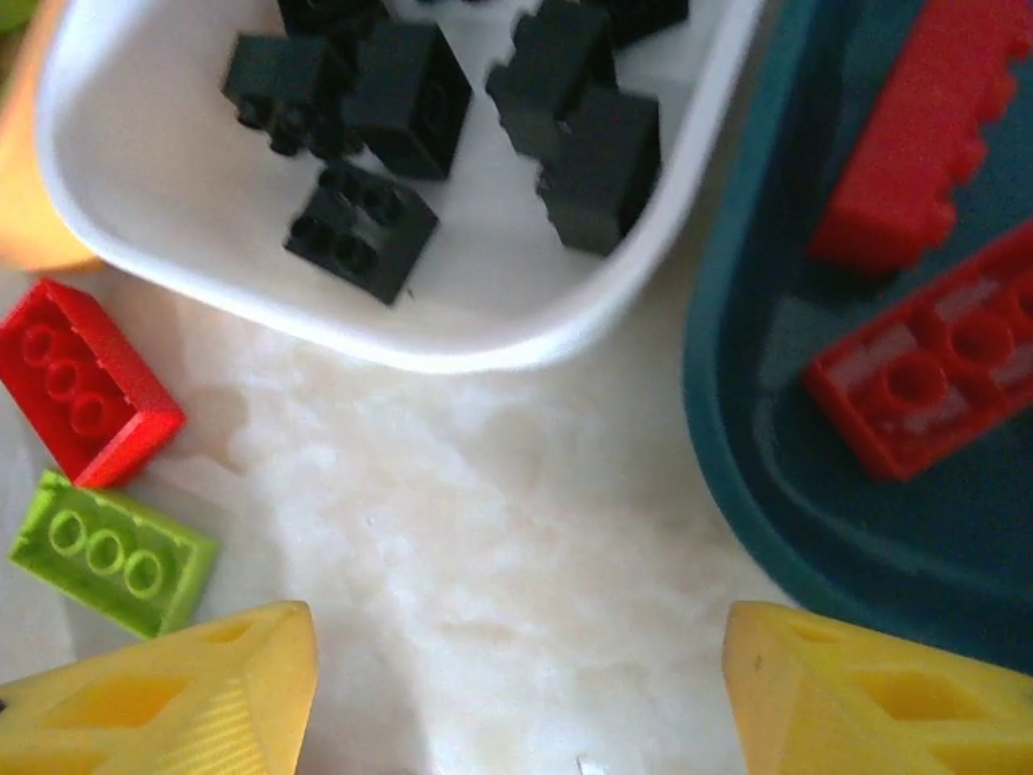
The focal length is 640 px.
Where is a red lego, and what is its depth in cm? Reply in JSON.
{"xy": [102, 412], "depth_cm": 19.5}
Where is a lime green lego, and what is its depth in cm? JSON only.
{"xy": [117, 556], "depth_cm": 19.6}
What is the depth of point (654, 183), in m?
0.176
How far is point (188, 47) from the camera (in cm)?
18.4
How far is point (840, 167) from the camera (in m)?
0.168
